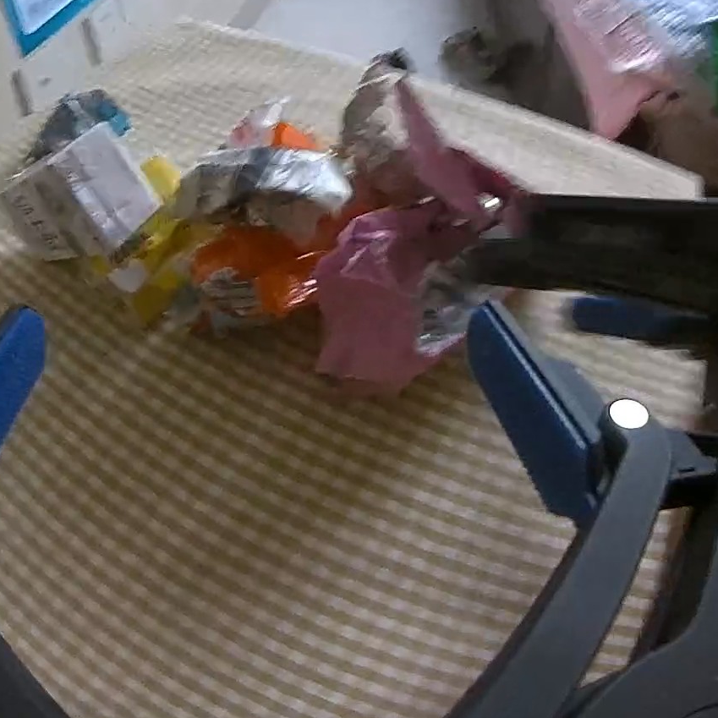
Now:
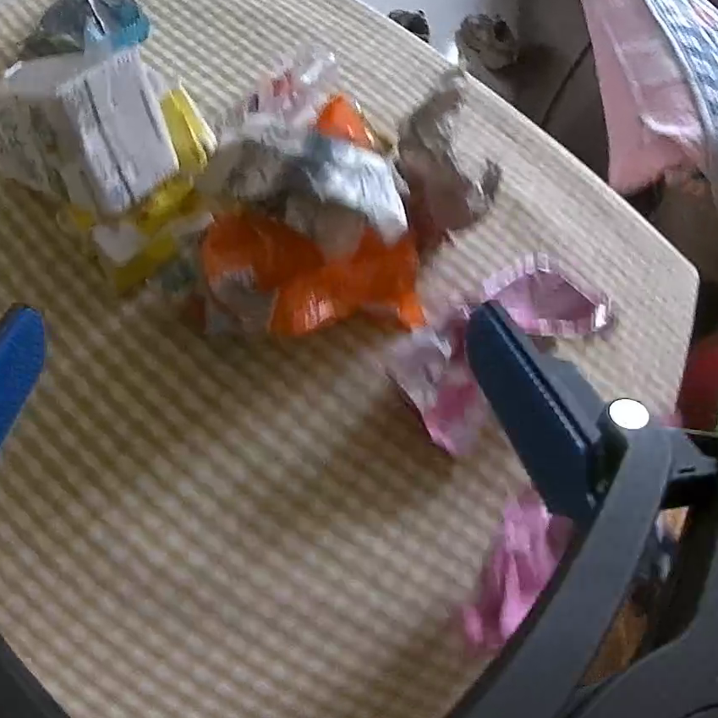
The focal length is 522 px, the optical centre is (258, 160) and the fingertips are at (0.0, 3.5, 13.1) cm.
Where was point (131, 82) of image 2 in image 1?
[107, 146]
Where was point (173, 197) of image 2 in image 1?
[166, 233]
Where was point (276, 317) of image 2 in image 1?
[263, 302]
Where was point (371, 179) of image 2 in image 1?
[308, 169]
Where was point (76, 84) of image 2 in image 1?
[63, 154]
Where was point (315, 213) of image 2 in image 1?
[269, 208]
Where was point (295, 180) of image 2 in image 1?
[245, 187]
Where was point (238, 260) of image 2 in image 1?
[220, 263]
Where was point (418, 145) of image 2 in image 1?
[355, 136]
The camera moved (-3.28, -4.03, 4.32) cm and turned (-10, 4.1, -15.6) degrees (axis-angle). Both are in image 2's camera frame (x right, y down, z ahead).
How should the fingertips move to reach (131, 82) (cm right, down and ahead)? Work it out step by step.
Same point in image 1: (107, 146)
Lens distortion: small
Corrected for the turn = (107, 146) rotated by (10, -4.1, 15.6) degrees = (84, 5)
Disparity in y = 5 - 82 = -77 px
Pixels from centre = 5 - 160 = -155 px
Depth = (focal length * move down - pixels from centre * move ahead) / disparity = (522 * (-4.03) - (-155) * 4.32) / (-77) = (-2103.66 - (-669.6)) / (-77) = -1434.06 / (-77) = 18.6 cm
Right of the camera ≈ -4.7 cm
Down from the camera ≈ -2.9 cm
Offset = (right, down, depth) - fingertips = (-4.7, -2.9, 18.6) - (0.0, 3.5, 13.1) = (-4.7, -6.4, 5.5) cm
Is that point where the fingertips would close? no
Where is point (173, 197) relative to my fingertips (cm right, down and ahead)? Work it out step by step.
Same point in image 1: (166, 233)
Lens distortion: small
Corrected for the turn = (166, 233) rotated by (10, -4.1, 15.6) degrees = (124, 110)
Disparity in y = 110 - 197 = -87 px
Pixels from centre = 110 - 160 = -50 px
Depth = (focal length * move down - pixels from centre * move ahead) / disparity = (522 * (-4.03) - (-50) * 4.32) / (-87) = (-2103.66 - (-216)) / (-87) = -1887.66 / (-87) = 21.7 cm
Right of the camera = (x - centre x) * depth / focal length = (173 - 258) * 21.7 / 522 = -3.5 cm
Down from the camera = (y - centre y) * depth / focal length = (197 - 160) * 21.7 / 522 = 1.5 cm
Offset = (right, down, depth) - fingertips = (-3.5, 1.5, 21.7) - (0.0, 3.5, 13.1) = (-3.5, -2.0, 8.6) cm
Is that point where the fingertips would close? no
